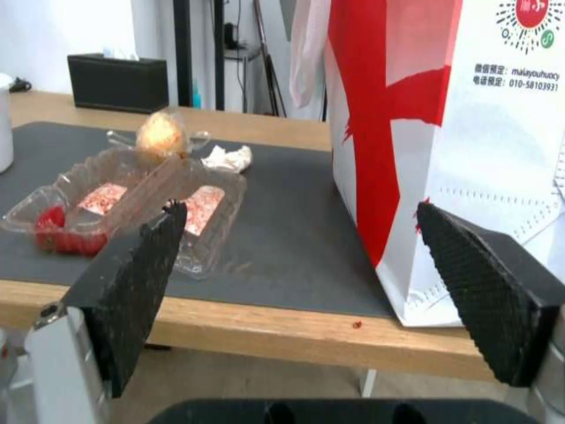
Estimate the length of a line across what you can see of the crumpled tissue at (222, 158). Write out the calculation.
True size ~ 9.3 cm
Edge pixels: (201, 158), (251, 159)
Size in the image = sqrt((251 - 201)**2 + (159 - 158)**2) = 50 px
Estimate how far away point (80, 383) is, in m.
0.060
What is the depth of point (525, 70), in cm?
20.9
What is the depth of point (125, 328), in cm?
8.2
